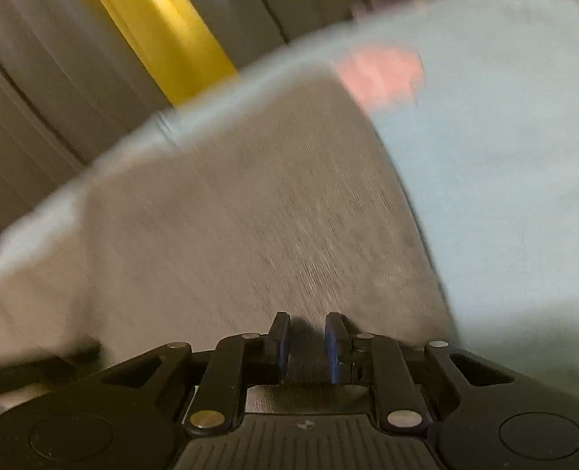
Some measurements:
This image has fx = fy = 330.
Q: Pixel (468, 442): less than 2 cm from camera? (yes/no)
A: no
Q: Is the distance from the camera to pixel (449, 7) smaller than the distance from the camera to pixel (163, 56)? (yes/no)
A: yes
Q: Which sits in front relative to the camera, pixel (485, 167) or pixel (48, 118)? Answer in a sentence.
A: Of pixel (485, 167) and pixel (48, 118), the shallower in depth is pixel (485, 167).
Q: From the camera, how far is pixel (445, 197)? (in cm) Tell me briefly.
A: The camera's distance to pixel (445, 197) comes out to 19.7 cm.
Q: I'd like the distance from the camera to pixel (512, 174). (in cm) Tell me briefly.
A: The distance from the camera to pixel (512, 174) is 18.1 cm.
